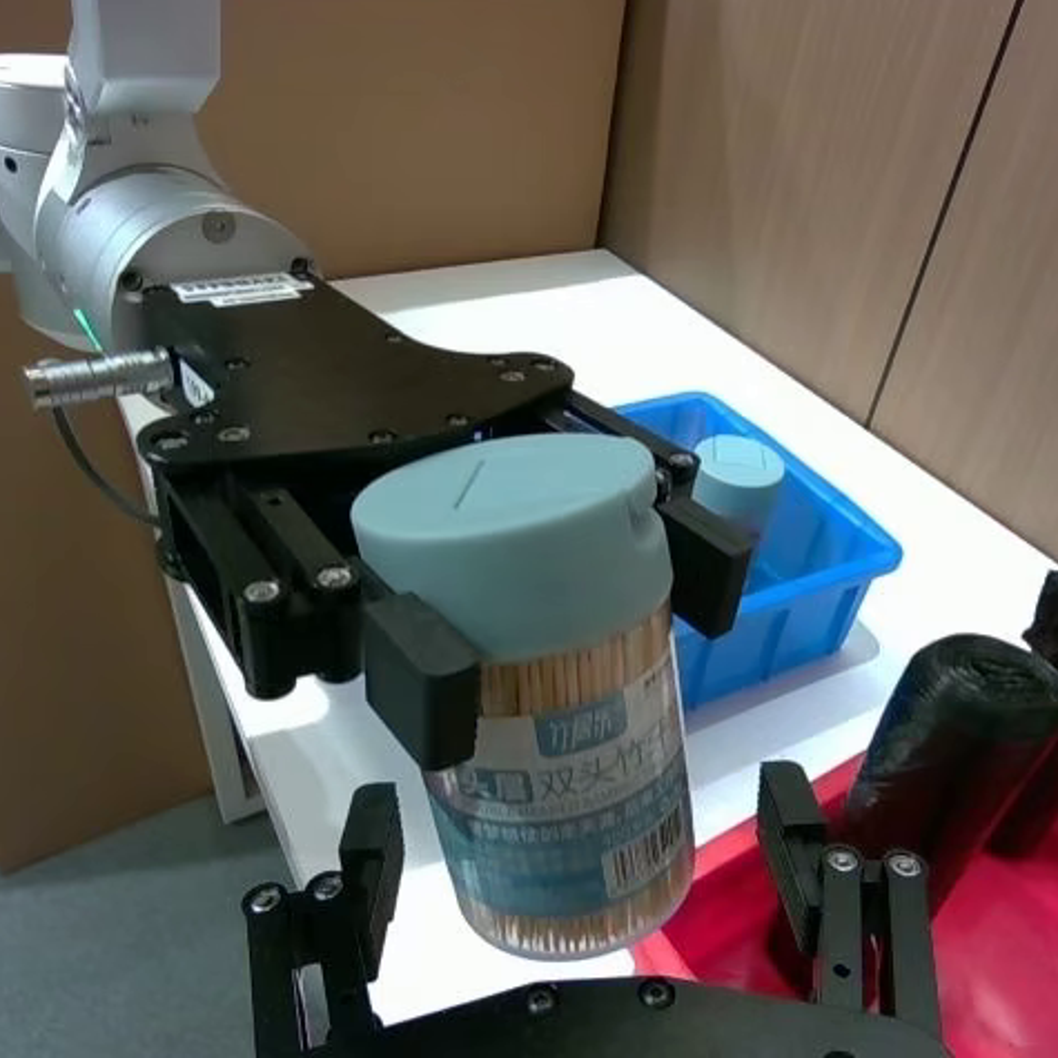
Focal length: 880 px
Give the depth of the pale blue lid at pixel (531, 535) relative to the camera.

Around 120 mm.

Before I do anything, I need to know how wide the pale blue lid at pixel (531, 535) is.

Around 41 mm.

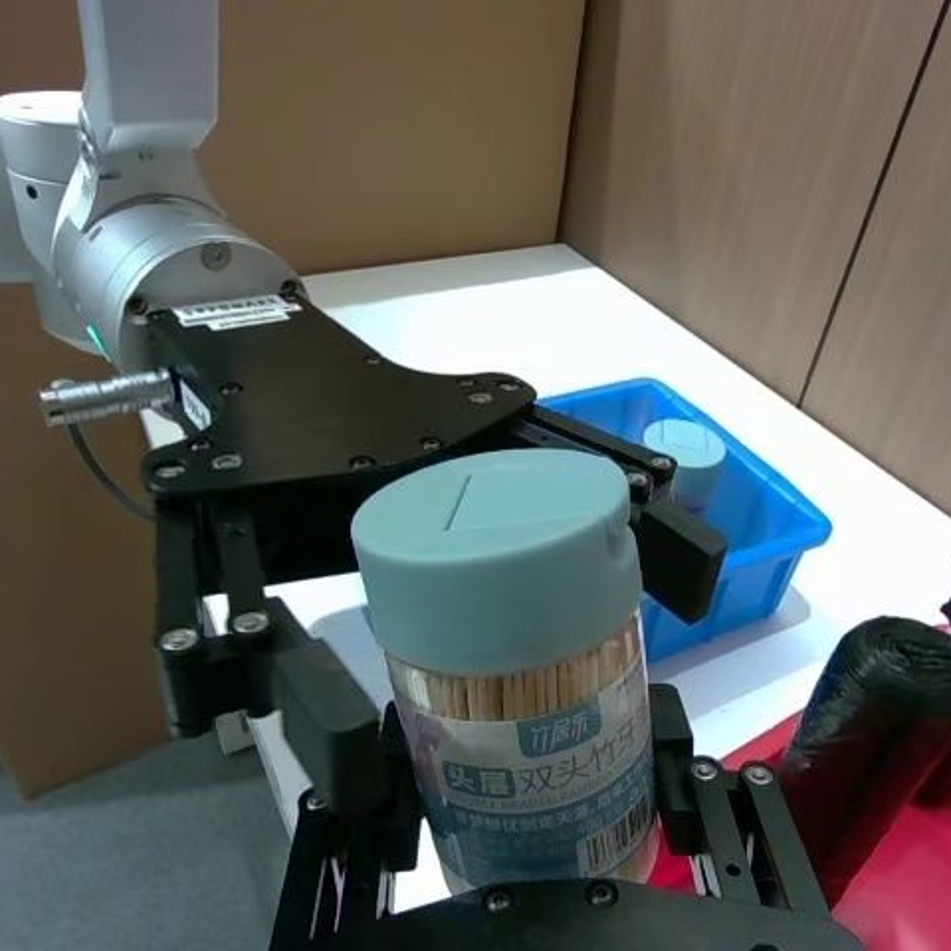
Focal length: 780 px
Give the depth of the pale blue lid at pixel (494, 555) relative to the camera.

Around 108 mm.

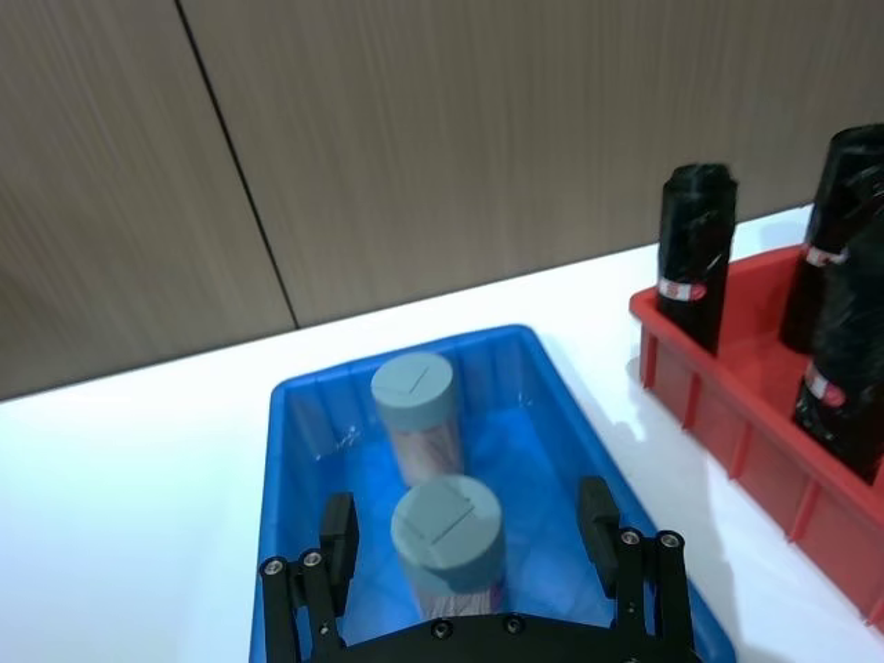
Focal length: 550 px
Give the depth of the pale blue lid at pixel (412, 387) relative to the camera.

Around 310 mm.

